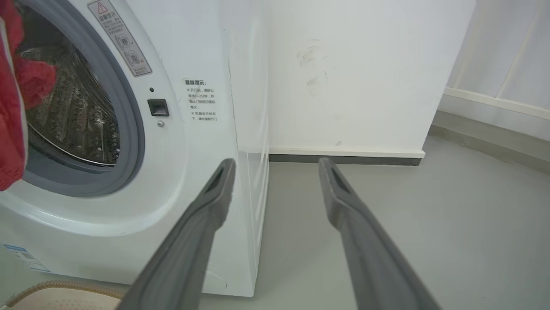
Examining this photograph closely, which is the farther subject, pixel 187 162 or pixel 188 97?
pixel 187 162

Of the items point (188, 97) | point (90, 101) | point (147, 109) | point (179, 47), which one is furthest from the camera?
point (90, 101)

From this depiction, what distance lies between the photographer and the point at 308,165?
98.8cm

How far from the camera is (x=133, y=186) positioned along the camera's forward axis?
349mm

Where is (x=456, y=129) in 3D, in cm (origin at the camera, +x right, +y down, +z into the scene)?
(103.5, -13.0, 117.4)

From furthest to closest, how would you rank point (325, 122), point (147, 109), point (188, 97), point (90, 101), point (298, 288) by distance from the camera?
point (325, 122) > point (90, 101) > point (298, 288) > point (147, 109) > point (188, 97)

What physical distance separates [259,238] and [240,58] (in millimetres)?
474

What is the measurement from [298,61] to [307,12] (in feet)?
0.509

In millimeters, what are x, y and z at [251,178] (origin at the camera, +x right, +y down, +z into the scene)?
(-41, 47, 387)

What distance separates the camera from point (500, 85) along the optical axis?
1.060m

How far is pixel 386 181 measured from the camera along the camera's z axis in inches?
34.47

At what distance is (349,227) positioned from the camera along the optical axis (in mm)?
77

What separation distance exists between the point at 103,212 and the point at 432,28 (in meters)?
1.050

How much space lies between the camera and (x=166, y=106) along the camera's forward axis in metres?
0.267

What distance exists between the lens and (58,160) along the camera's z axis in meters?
0.410

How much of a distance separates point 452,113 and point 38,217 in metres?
1.888

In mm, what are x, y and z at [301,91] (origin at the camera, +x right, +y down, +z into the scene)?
(109, -241, 839)

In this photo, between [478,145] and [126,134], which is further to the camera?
[478,145]

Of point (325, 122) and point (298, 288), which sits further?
point (325, 122)

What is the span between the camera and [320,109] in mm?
870

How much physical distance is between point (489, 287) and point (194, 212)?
78.8 centimetres

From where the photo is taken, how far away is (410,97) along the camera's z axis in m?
0.815

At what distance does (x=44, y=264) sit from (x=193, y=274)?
0.739 meters
